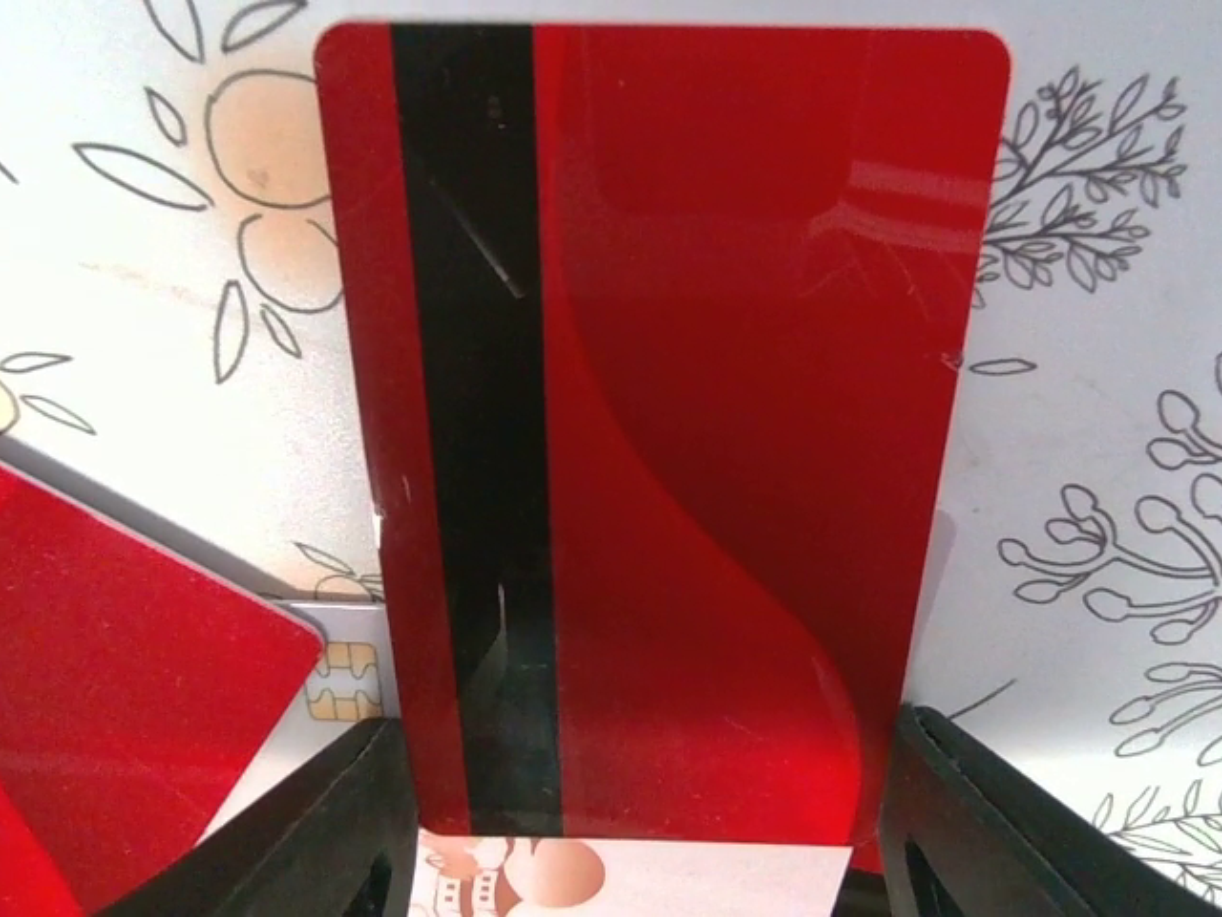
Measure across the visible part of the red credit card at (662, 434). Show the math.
Actual span ≈ 5.4 cm
Opposite edges: (366, 430), (944, 438)
Span in pixels = √((944 − 366)² + (438 − 430)²) = 578 px
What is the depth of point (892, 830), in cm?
7.5
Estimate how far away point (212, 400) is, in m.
0.08
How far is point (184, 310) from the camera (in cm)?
7.3
